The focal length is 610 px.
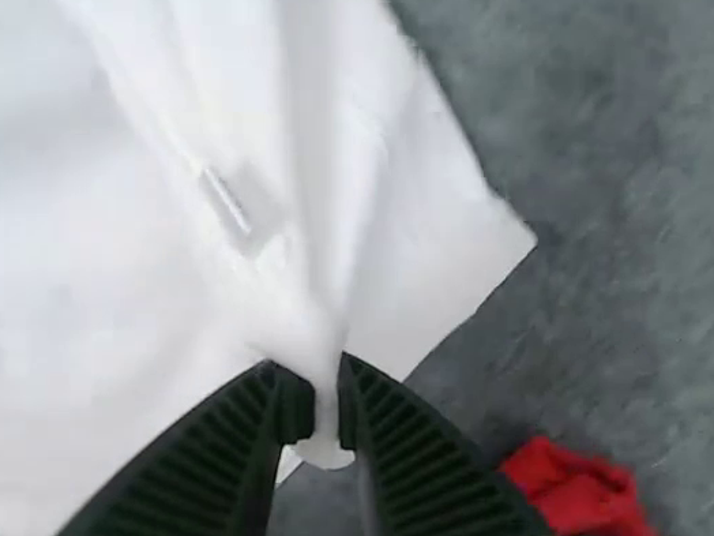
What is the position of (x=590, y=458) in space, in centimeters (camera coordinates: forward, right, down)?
(22.8, 8.7, 7.1)

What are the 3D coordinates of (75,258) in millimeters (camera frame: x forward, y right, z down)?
(174, -79, -3)

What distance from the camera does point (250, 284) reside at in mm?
170

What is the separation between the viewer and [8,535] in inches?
7.00

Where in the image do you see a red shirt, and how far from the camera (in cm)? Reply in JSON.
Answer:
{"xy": [572, 505], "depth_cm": 19.5}

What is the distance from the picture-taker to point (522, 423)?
22.1 centimetres

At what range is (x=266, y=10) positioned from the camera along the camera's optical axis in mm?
163

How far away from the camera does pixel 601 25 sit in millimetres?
201

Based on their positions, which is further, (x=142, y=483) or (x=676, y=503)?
(x=676, y=503)

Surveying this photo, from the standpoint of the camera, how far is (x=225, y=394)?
112 millimetres

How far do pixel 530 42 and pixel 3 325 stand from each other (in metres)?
0.18

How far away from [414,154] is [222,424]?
0.347 feet

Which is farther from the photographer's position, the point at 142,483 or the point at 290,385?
the point at 290,385

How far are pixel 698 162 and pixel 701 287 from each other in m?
0.05

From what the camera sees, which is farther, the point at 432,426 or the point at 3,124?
the point at 3,124

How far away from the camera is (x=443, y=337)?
0.675 ft

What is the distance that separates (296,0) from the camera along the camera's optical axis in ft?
0.54

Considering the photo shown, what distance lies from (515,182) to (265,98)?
0.287ft
